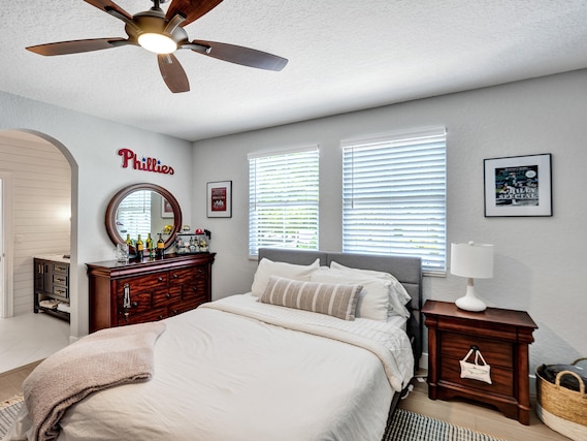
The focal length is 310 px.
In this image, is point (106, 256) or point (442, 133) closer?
point (442, 133)

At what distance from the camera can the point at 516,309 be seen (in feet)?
8.79

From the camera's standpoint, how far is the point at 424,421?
88.9 inches

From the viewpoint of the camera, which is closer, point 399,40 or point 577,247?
point 399,40

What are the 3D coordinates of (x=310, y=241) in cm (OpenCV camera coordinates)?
(19, 24, 369)

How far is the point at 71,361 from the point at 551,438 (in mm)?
3003

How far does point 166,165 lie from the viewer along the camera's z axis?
170 inches

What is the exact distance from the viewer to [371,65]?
94.2 inches

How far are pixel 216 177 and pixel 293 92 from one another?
78.6 inches

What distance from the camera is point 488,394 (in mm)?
2385

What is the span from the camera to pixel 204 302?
14.3 feet

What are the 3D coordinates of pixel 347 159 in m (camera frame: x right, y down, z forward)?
(0.58, -0.67, 3.45)

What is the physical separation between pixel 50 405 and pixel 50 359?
0.40 meters

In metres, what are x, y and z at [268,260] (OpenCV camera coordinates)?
(-0.28, 0.45, 3.48)

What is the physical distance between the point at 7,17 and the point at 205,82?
127 centimetres

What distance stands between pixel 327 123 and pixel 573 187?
7.34 ft

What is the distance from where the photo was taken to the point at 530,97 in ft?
8.69

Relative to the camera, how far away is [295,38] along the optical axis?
2.03 metres

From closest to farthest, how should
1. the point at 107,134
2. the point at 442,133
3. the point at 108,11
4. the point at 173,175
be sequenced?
the point at 108,11 < the point at 442,133 < the point at 107,134 < the point at 173,175

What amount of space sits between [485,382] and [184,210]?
13.1ft

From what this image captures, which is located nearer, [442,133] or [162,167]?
[442,133]

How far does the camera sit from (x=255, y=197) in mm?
4107

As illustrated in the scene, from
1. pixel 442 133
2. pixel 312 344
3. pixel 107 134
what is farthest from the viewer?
pixel 107 134
